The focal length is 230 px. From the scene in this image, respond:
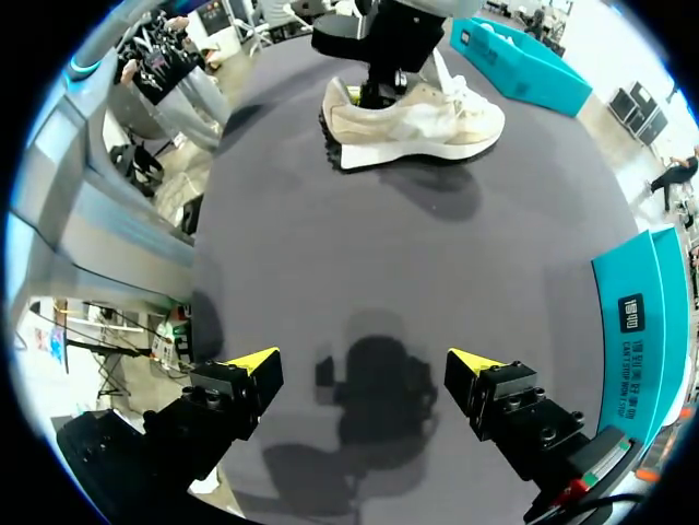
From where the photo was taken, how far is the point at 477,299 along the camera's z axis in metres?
0.249

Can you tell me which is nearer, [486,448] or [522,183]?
[486,448]

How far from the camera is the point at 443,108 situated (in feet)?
0.726

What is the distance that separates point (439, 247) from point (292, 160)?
0.256m

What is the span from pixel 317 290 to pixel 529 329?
27.4 centimetres

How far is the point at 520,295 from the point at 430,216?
158 mm

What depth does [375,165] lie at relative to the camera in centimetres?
30.5

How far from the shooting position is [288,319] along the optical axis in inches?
10.12

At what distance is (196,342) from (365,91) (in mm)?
417

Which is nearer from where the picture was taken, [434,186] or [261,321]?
[261,321]

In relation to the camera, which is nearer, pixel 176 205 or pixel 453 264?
pixel 453 264

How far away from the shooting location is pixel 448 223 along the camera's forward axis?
0.905 ft

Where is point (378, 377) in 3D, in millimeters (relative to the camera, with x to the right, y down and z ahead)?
(15, 120, 235)

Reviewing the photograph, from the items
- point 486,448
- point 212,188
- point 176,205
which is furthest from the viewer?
point 176,205

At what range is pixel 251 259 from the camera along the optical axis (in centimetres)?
28.0

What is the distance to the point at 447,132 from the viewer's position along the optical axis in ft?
0.818

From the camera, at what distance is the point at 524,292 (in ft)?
0.806

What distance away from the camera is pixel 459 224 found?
274 mm

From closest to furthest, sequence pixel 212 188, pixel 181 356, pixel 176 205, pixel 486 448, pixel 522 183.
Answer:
1. pixel 486 448
2. pixel 522 183
3. pixel 212 188
4. pixel 181 356
5. pixel 176 205

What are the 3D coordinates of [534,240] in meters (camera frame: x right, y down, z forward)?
(0.244, -0.042, 0.263)

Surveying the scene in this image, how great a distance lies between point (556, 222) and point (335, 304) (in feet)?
1.175

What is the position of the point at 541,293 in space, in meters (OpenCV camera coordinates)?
(0.239, 0.033, 0.243)

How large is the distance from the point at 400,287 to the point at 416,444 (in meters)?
0.195
